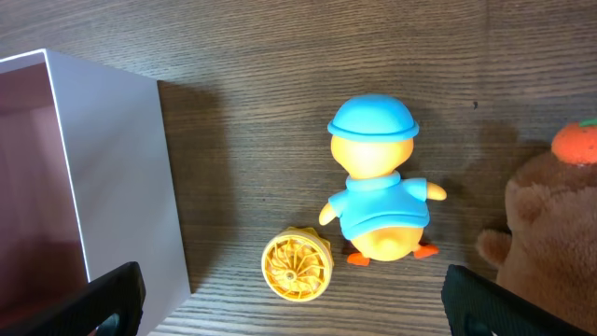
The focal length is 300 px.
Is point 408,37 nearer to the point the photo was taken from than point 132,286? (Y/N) N.
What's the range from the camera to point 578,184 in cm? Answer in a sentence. Point 578,184 sits about 14.6 cm away.
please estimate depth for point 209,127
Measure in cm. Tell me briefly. 24.6 cm, roughly.
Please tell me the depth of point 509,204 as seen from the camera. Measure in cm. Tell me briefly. 17.3 cm from the camera.
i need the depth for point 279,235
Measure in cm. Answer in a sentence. Point 279,235 sits about 21.7 cm away.
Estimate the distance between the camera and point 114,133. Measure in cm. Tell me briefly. Maybe 20.6 cm.
